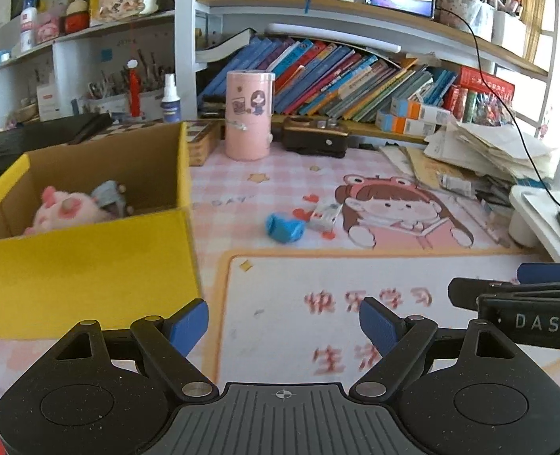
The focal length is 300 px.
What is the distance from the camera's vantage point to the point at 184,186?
20.3 cm

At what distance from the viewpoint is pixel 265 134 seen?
0.513 m

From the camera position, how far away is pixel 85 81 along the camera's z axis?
2.213ft

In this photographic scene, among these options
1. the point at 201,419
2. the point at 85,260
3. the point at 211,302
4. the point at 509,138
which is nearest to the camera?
the point at 201,419

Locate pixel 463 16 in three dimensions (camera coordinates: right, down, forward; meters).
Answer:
(0.390, -0.458, 0.421)

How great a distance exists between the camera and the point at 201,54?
541 millimetres

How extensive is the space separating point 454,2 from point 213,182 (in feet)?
2.149

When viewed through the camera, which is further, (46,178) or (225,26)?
(225,26)

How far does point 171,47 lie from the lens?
72.0cm

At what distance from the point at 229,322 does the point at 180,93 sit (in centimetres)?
50.8

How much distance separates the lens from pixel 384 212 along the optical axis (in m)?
0.408

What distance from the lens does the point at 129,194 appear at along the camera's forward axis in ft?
1.177

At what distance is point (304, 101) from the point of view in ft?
2.133

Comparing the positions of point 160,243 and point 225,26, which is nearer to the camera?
point 160,243

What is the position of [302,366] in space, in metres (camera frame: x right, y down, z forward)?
(0.018, 0.108, 0.214)

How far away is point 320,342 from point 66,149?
14.43 inches

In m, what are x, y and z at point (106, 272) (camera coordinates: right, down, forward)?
(-0.121, 0.031, 0.180)

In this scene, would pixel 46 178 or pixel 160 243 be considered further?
pixel 46 178

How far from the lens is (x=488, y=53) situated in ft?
1.721

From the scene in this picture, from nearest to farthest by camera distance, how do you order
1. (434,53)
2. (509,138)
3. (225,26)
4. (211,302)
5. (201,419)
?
1. (201,419)
2. (211,302)
3. (509,138)
4. (434,53)
5. (225,26)

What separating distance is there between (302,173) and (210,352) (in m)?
0.344

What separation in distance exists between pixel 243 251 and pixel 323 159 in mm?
299

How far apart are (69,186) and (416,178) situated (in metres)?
0.564
